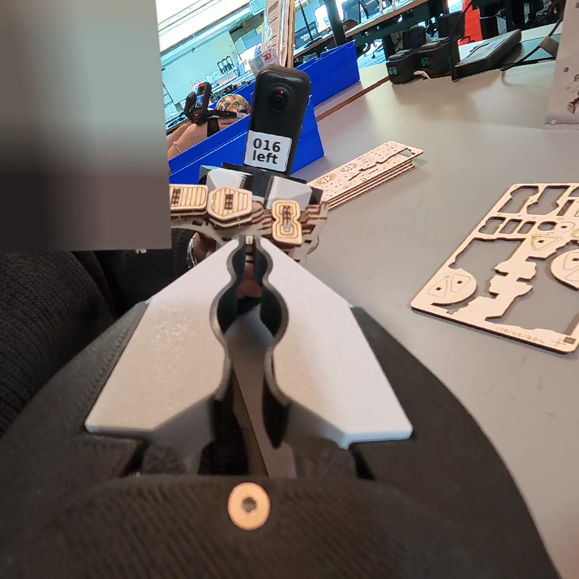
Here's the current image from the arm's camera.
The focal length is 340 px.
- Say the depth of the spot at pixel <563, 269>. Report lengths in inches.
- 9.3 inches
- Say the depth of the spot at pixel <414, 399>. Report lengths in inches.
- 2.9 inches
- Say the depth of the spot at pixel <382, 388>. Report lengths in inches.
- 3.0 inches
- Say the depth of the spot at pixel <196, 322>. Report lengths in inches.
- 3.4 inches
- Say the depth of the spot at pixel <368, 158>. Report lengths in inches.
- 19.3 inches
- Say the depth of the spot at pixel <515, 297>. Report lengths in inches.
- 9.3 inches
